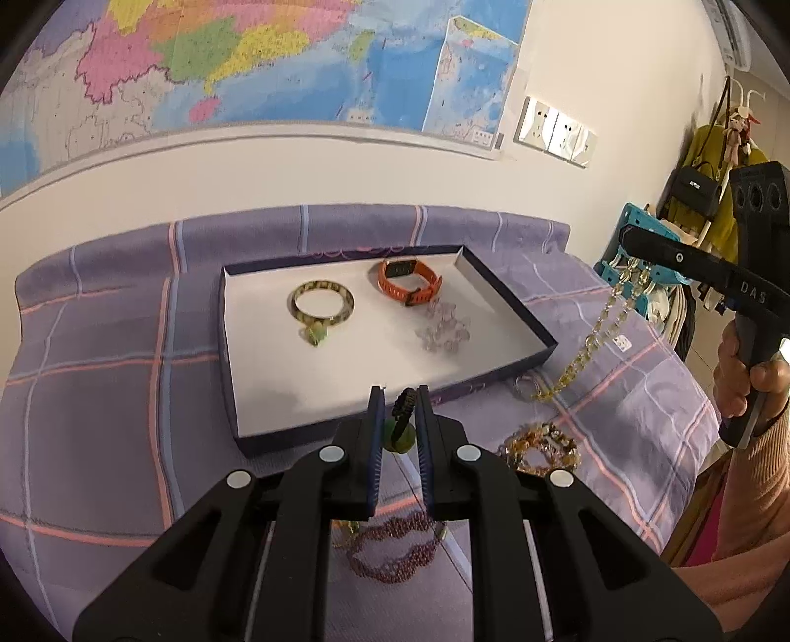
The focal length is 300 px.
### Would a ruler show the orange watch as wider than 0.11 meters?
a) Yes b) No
b

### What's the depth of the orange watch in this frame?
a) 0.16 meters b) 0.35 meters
b

